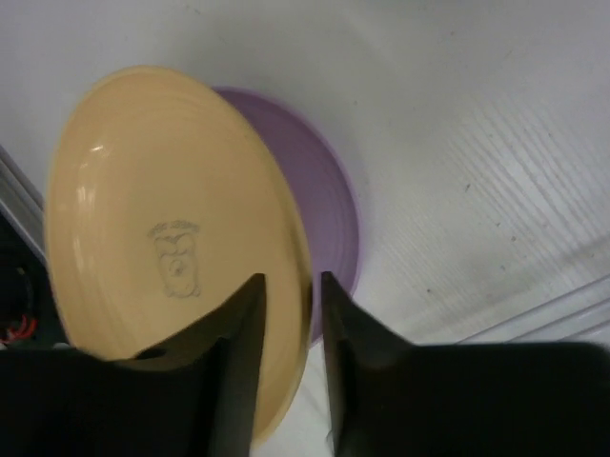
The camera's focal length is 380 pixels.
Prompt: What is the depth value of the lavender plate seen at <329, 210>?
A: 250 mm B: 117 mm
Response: A: 250 mm

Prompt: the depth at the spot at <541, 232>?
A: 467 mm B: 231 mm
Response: B: 231 mm

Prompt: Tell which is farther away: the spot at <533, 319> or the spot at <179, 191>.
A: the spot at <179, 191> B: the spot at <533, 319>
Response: B: the spot at <533, 319>

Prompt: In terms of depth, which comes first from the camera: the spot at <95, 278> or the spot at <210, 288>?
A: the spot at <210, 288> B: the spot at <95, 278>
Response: A: the spot at <210, 288>

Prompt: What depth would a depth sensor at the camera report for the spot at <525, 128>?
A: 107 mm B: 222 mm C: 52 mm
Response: B: 222 mm

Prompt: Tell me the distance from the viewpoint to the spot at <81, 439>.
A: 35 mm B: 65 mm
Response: A: 35 mm

